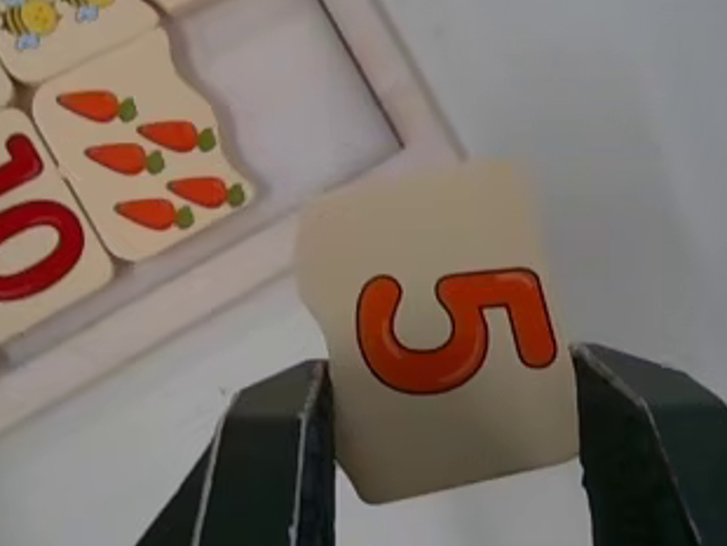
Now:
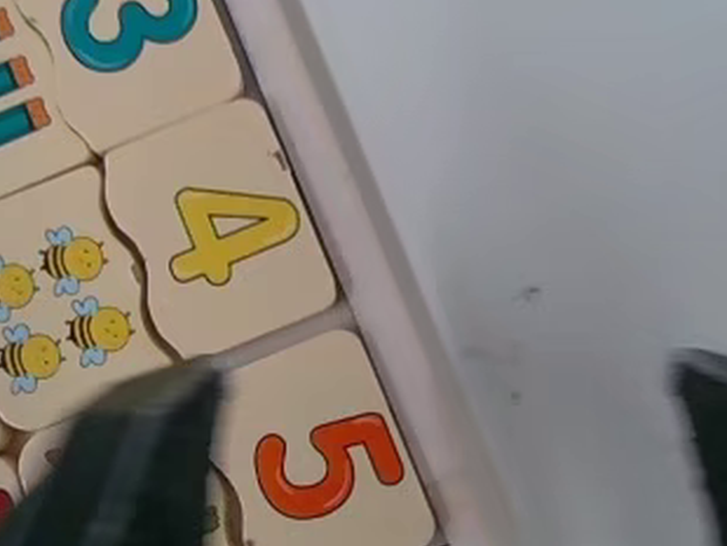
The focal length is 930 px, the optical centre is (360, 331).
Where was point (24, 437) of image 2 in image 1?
[32, 87]
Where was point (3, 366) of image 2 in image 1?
[6, 27]
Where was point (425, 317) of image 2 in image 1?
out of view
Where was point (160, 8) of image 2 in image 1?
out of view
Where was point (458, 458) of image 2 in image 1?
[401, 71]
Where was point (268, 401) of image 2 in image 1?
[241, 38]
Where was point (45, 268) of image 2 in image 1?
out of view
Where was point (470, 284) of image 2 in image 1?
out of view
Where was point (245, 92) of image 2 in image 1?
out of view
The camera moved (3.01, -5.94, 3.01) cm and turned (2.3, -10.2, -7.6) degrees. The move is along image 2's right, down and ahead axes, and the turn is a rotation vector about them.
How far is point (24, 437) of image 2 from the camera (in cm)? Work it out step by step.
In image 1: (32, 87)
Lens distortion: small
Corrected for the turn = (32, 87) rotated by (-2.3, 10.2, 7.6) degrees = (241, 107)
Disparity in y = 107 − 437 = -330 px
Pixels from centre = 107 − 331 = -224 px
Depth = (focal length × move down − pixels from centre × move ahead) / disparity = (930 × (-5.94) − (-224) × 3.01) / (-330) = (-5524.2 − (-674.24)) / (-330) = -4849.96 / (-330) = 14.7 cm
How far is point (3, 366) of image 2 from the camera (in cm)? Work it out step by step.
In image 1: (6, 27)
Lens distortion: small
Corrected for the turn = (6, 27) rotated by (-2.3, 10.2, 7.6) degrees = (226, 50)
Disparity in y = 50 − 366 = -316 px
Pixels from centre = 50 − 331 = -281 px
Depth = (focal length × move down − pixels from centre × move ahead) / disparity = (930 × (-5.94) − (-281) × 3.01) / (-316) = (-5524.2 − (-845.81)) / (-316) = -4678.39 / (-316) = 14.8 cm
